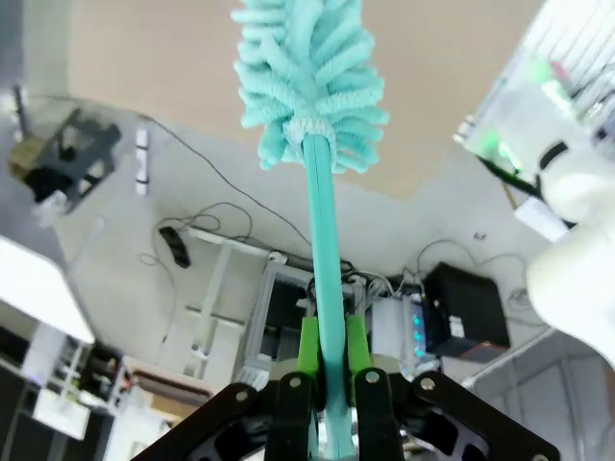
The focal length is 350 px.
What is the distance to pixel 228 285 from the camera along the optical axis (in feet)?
7.407

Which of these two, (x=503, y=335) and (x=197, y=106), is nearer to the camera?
(x=197, y=106)

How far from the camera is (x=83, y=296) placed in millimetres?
2888

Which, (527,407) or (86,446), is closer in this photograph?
(527,407)

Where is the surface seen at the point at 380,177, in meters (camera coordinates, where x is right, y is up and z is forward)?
(0.105, 0.091, 0.526)

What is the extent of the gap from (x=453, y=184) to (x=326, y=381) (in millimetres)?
1546

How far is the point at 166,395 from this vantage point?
142.8 cm

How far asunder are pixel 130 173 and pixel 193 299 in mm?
1161

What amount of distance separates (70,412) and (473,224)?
200.86 inches

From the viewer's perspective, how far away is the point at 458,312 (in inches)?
66.70

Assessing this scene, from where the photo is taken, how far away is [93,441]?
3868mm

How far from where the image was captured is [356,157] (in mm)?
155

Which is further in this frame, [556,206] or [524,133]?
[524,133]

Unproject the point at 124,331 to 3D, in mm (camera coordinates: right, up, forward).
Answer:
(-2016, -1033, 3291)

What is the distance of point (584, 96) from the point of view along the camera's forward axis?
445 millimetres

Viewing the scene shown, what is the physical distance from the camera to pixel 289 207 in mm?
1755

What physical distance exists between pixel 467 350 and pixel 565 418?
4.063 ft

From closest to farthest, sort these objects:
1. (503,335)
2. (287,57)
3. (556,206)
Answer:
(287,57)
(556,206)
(503,335)

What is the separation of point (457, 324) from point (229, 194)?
1.340 m

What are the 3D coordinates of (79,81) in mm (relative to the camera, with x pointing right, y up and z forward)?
(-373, 248, 432)

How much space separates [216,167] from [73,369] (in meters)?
4.073

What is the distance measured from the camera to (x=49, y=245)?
231.2 cm

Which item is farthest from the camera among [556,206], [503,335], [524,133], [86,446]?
[86,446]
